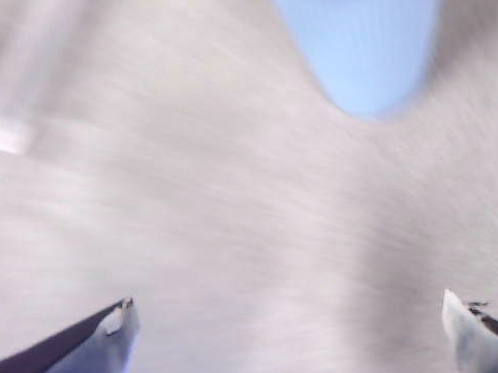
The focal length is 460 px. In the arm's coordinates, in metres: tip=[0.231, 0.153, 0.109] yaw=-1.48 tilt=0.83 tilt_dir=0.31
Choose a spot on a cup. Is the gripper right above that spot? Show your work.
Cup: pixel (361, 36)
Spot straight below the gripper: (344, 365)
Offset right in the image: about 0.022 m
Offset up in the image: about 0.125 m
Image right, in the arm's axes = (cos(yaw), sin(yaw)) = (cos(-1.48), sin(-1.48)) = (0.091, -0.996)
Image up, in the arm's axes = (-sin(yaw), cos(yaw)) = (0.996, 0.091)
Move = offset right * image right + offset up * image up = 0.022 * (0.091, -0.996) + 0.125 * (0.996, 0.091) = (0.127, -0.011) m
Target = tip + move = (0.231, 0.153) + (0.127, -0.011) = (0.358, 0.142) m
Distance to move = sqrt(0.127^2 + (-0.011)^2) = 0.127 m
Lined up (within 0.02 m)? 0.127 >= 0.02, so no
